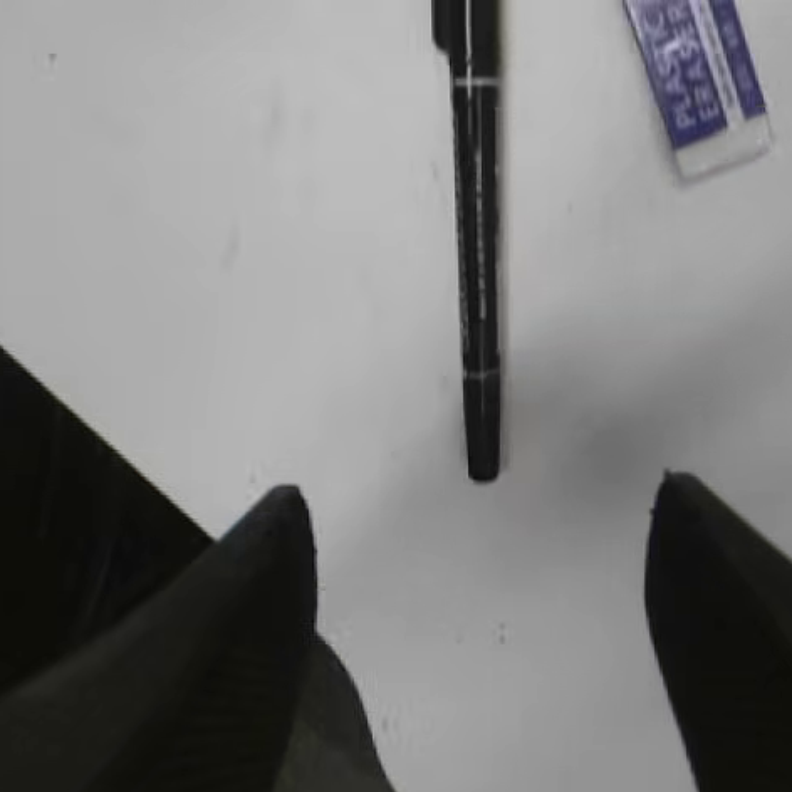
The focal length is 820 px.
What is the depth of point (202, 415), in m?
0.210
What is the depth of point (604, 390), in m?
0.193
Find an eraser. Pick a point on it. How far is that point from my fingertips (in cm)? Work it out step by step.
Where the fingertips would meet: at (482, 544), depth ≈ 12.1 cm
Eraser: at (700, 76), depth ≈ 16.1 cm
Ahead = object depth − fingertip depth = 16.1 − 12.1 = 4.0 cm
Right of the fingertips ≈ 4.2 cm
Down from the fingertips ≈ -8.3 cm
Distance = √(ahead² + right² + down²) = √(4.0² + 4.2² + (-8.3)²) = 10.1 cm
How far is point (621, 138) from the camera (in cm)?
17.5
